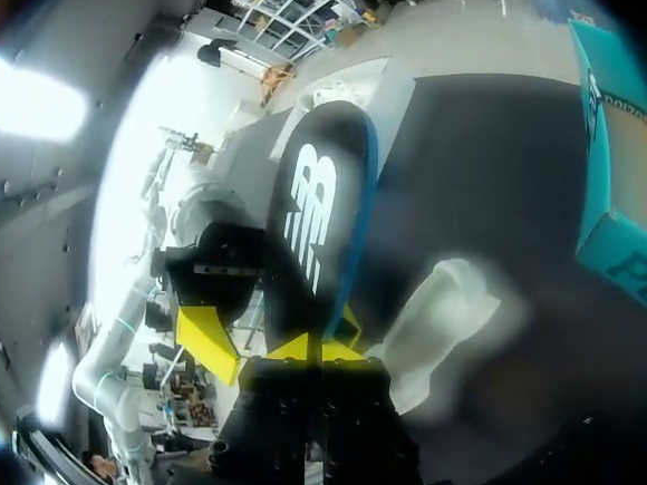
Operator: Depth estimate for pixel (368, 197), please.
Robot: 8.9 cm from the camera.
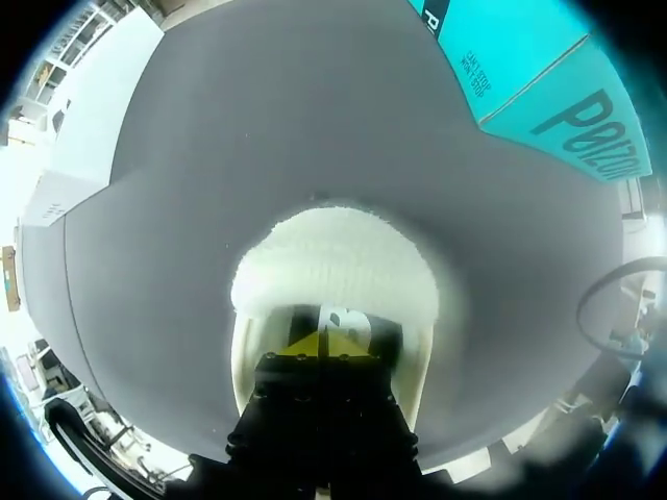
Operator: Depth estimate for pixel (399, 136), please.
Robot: 14.1 cm from the camera.
